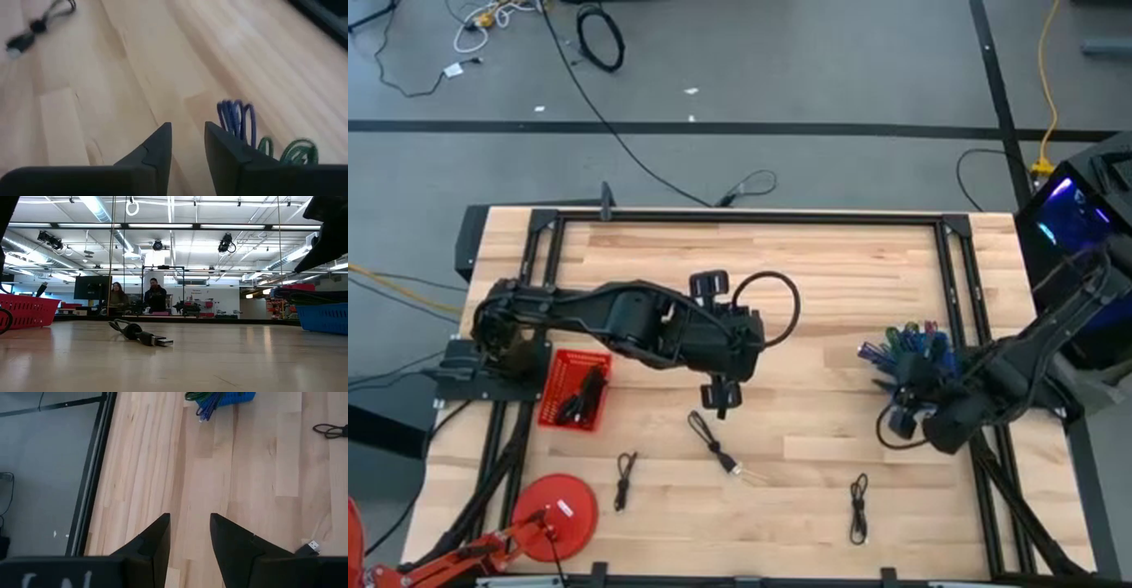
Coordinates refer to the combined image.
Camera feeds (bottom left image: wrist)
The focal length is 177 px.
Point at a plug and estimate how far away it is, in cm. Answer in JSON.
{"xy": [310, 548], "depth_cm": 31.8}
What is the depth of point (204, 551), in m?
0.385
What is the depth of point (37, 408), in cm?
225.3
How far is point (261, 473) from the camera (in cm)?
37.9
